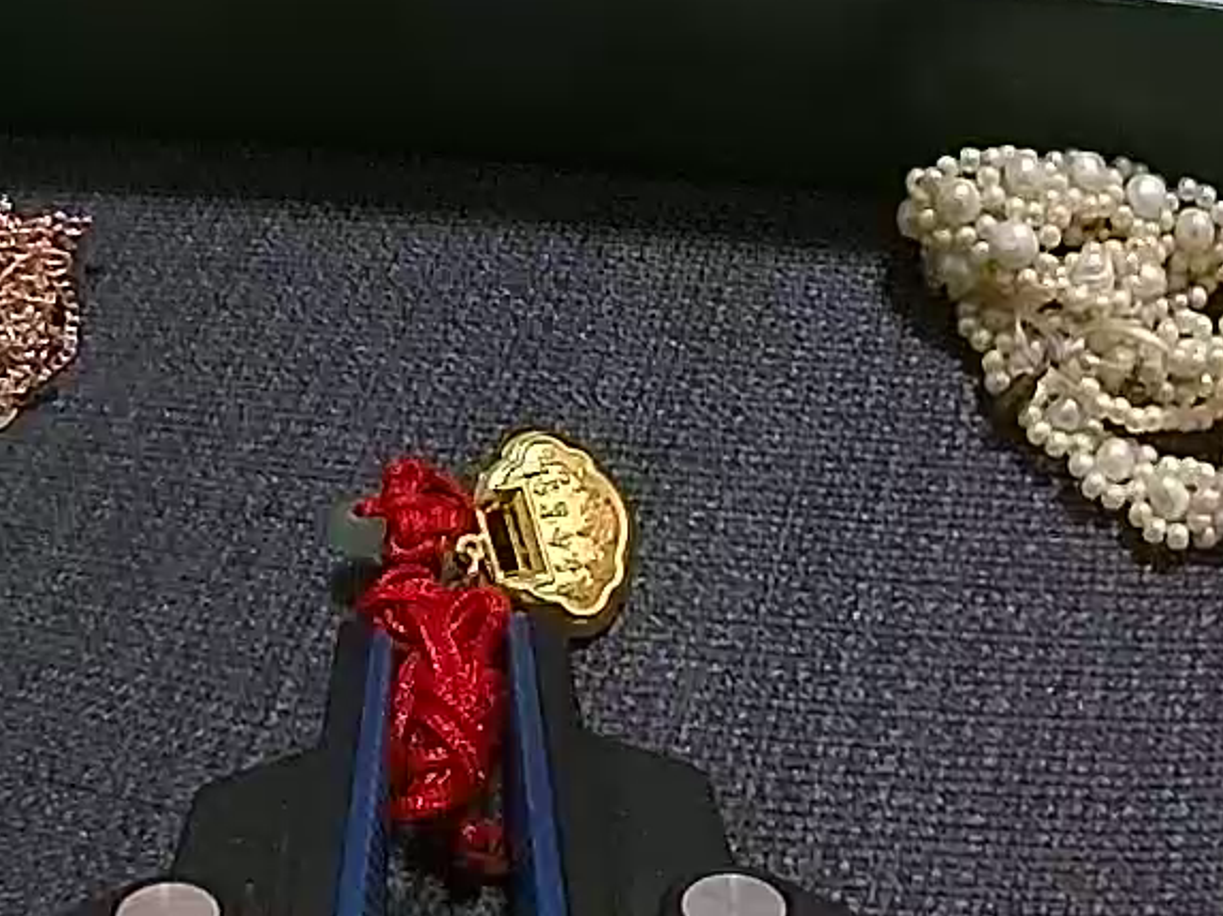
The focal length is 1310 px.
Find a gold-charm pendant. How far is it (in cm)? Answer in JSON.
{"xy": [558, 528], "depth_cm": 12.9}
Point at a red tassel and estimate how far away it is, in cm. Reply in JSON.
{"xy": [438, 624], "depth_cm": 12.0}
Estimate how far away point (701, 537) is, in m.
0.134
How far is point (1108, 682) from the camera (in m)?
0.115
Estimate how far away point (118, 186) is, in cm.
18.4
